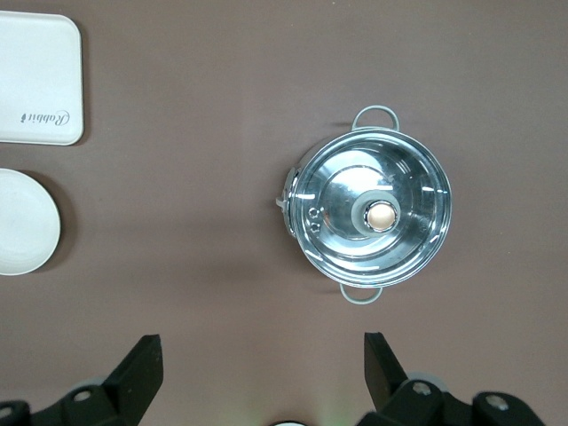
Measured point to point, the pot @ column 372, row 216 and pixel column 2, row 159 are 67.2 cm apart.
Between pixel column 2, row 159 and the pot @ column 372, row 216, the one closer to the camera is the pot @ column 372, row 216.
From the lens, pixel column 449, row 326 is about 68.3 cm away.
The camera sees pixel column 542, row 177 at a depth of 64.1 cm.
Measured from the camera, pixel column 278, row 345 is 68.7 cm away.
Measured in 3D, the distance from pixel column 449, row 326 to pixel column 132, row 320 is 63.2 cm.
